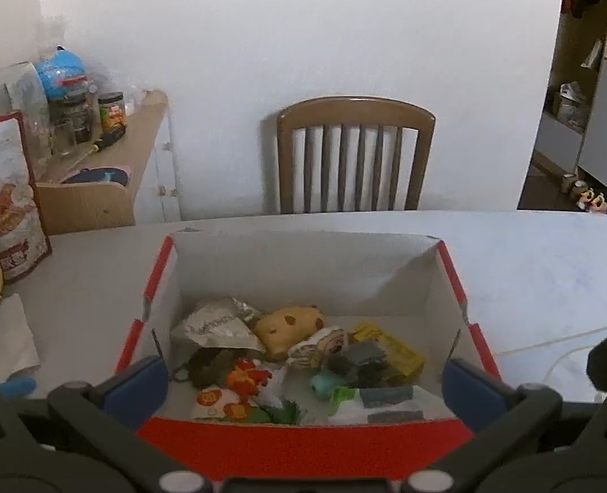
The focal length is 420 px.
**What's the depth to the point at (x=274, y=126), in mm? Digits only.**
1208

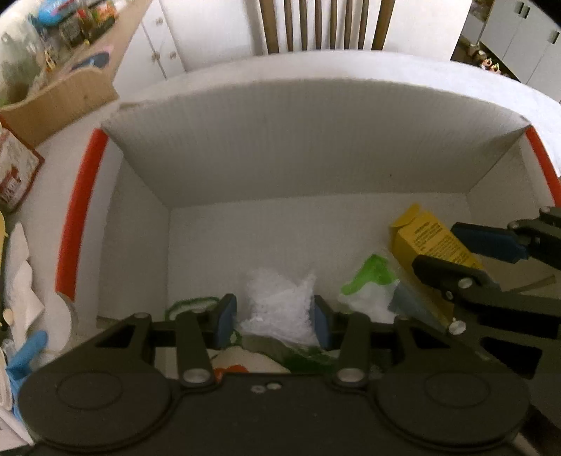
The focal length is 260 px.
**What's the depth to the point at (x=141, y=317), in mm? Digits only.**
89

